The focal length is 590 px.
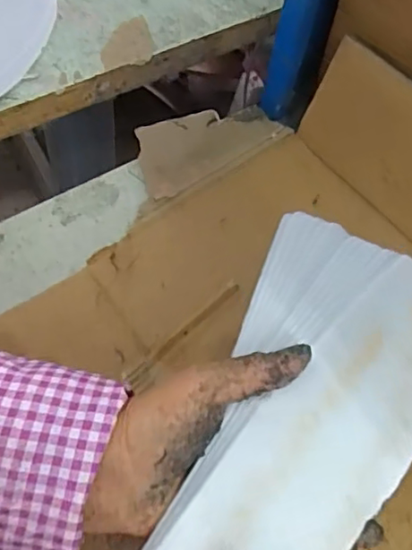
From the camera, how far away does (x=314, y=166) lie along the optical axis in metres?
0.59

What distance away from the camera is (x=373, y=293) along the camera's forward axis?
34.9 centimetres

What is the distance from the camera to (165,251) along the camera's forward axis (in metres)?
0.54

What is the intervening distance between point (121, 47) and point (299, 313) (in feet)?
1.24

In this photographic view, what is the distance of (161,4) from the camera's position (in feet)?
2.03

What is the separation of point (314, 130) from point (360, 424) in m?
0.35

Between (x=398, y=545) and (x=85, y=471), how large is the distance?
25.9 cm

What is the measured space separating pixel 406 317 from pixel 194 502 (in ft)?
0.49

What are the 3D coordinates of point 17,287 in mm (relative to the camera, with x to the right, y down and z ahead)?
(-165, 7, 523)

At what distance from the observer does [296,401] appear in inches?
12.71

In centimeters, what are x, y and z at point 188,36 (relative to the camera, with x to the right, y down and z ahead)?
(-1.9, -26.0, 60.2)

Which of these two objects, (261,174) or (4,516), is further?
(261,174)

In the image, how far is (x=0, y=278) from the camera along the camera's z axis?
522mm

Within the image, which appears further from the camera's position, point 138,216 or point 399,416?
point 138,216

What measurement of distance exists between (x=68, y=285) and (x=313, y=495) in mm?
289

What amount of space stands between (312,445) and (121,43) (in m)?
0.45

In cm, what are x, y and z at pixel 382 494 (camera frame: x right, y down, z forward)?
(8.6, 10.3, 32.0)

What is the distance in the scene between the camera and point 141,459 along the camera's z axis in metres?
0.31

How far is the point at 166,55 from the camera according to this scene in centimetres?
59.6

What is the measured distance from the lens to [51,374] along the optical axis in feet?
1.08
